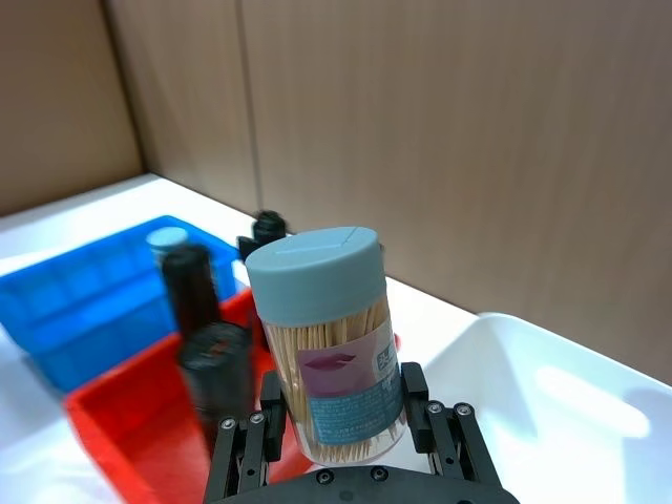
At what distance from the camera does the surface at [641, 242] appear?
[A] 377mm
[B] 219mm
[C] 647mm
A
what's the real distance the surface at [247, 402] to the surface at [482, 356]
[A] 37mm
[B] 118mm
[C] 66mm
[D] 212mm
D
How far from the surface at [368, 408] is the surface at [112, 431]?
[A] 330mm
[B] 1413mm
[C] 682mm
A
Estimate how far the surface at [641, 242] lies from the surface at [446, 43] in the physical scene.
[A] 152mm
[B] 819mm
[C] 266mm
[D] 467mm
C
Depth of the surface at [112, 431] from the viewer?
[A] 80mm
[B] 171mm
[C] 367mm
C
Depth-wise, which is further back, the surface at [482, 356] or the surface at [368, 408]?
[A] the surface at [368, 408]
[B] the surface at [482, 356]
B
